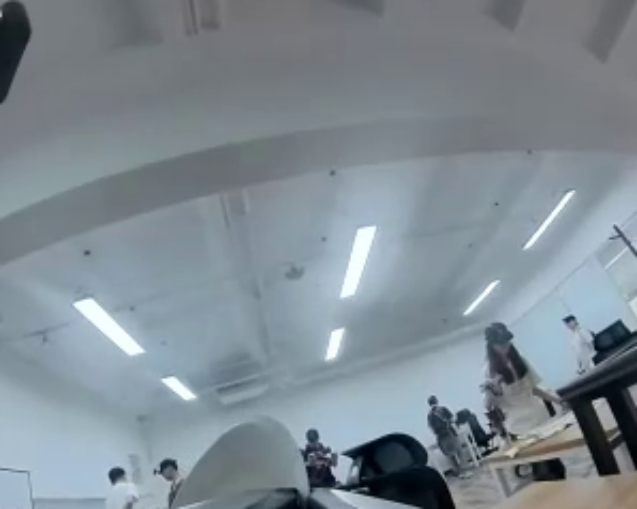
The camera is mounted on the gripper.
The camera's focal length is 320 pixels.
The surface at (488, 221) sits 18 ft from the camera.
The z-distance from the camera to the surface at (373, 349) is 22 ft.
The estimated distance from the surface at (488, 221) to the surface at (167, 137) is 18 ft.
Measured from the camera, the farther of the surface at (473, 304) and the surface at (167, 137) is the surface at (473, 304).
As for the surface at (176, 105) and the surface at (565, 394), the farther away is the surface at (176, 105).
